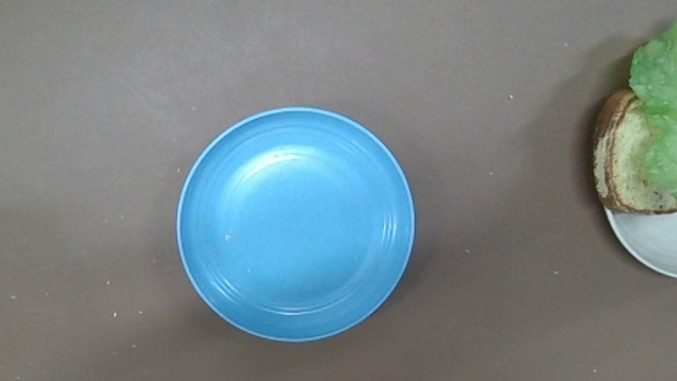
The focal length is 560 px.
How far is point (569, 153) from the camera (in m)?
0.486
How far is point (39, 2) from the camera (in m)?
0.449
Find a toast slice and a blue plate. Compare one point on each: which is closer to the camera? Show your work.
Toast slice: pixel (625, 136), depth ~ 43.4 cm
Blue plate: pixel (298, 212), depth ~ 48.0 cm
Comparison: 43.4 < 48.0
Answer: toast slice
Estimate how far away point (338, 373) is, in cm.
52.0
